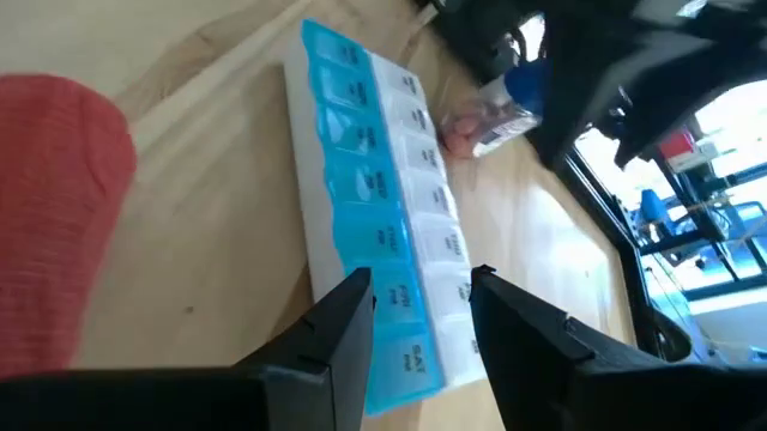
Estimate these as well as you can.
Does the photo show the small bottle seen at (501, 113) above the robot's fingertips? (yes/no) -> Yes.
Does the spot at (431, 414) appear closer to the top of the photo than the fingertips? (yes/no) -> No.
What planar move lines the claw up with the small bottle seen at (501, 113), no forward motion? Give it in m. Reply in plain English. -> The move is 0.069 m to the right and 0.027 m up.
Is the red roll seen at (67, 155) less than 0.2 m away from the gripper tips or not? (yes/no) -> Yes.
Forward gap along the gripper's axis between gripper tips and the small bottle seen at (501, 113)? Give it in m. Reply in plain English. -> 0.192 m in the pointing direction.
